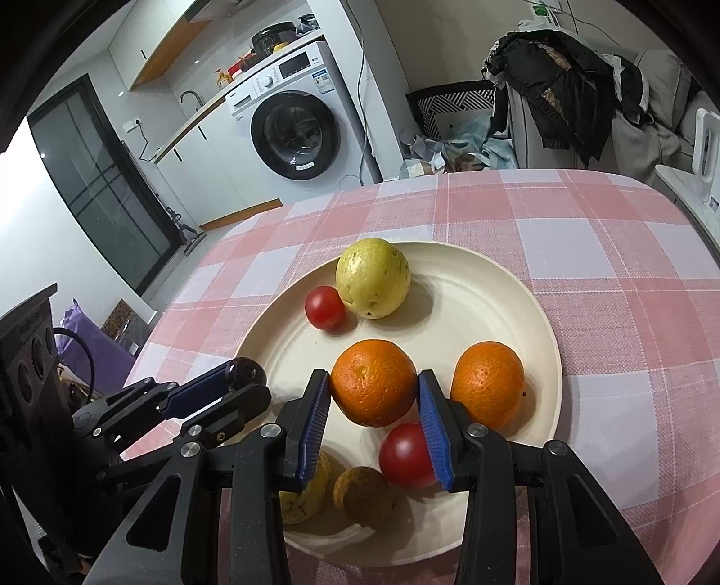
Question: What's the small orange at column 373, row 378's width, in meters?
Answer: About 0.04 meters.

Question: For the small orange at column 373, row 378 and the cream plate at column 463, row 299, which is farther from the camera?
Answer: The cream plate.

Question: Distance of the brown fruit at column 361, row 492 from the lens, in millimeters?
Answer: About 96 millimeters.

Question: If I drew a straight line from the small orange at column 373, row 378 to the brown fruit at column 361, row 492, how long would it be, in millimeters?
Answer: About 50 millimeters.

